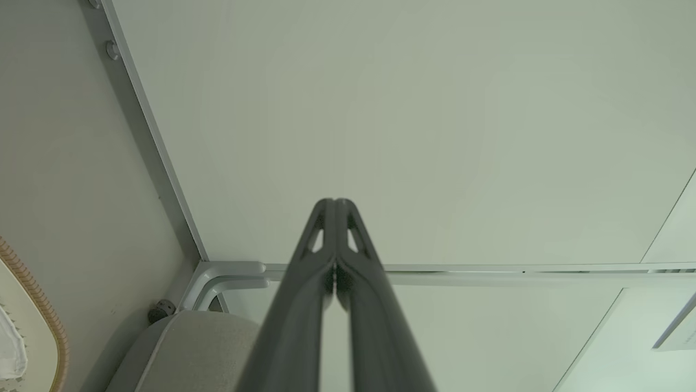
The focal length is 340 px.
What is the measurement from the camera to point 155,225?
31.36 inches

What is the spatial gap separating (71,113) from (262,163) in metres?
0.357

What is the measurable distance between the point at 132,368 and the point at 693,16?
3.699 ft

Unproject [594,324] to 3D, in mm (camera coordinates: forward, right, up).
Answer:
(982, 702, -365)

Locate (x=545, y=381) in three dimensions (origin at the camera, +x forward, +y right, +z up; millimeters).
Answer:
(1182, 681, -639)

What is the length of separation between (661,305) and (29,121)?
1473 mm

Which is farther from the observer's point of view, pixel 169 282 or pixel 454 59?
pixel 169 282

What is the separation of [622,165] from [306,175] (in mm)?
644

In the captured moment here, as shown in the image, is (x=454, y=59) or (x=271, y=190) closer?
(x=454, y=59)

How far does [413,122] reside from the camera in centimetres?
65.3

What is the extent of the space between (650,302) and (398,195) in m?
0.770

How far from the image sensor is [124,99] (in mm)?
680

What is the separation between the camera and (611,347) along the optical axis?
1.050 m

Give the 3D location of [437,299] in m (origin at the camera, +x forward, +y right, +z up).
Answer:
(0.946, 0.247, -0.285)

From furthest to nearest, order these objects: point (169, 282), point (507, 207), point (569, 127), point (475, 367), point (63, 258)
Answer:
point (475, 367) > point (169, 282) > point (507, 207) > point (569, 127) > point (63, 258)

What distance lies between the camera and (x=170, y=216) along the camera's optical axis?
864mm

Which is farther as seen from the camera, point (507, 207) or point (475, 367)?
point (475, 367)

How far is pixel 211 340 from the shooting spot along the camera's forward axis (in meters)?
0.638

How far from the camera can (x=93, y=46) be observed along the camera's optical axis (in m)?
0.590

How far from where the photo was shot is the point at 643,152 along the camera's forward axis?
0.669m

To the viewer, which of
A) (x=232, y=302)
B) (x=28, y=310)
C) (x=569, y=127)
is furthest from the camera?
(x=232, y=302)

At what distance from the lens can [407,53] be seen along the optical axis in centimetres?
57.9

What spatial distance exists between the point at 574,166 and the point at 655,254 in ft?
1.219
